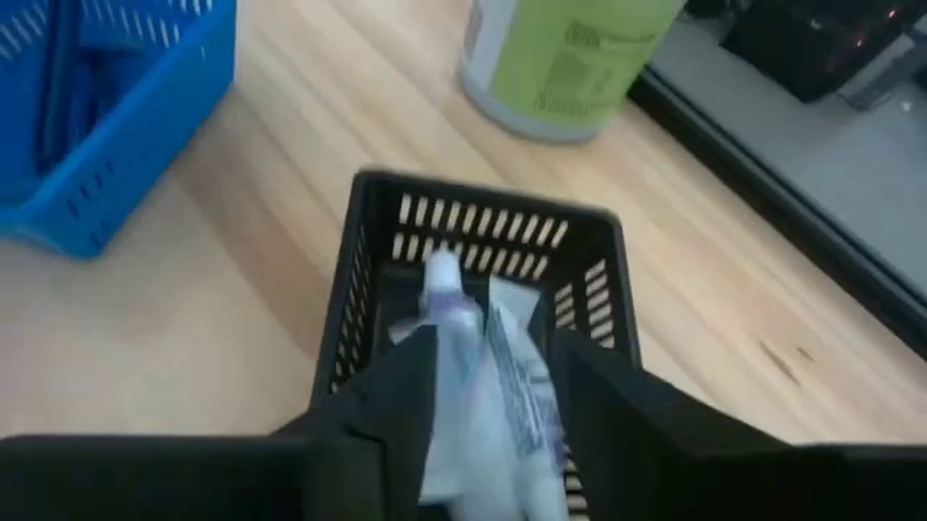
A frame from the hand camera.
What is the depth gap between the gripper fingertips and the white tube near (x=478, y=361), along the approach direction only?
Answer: About 6.6 cm along the axis.
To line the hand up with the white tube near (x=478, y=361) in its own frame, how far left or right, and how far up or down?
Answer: Go 0.3 cm left and 4.7 cm down.
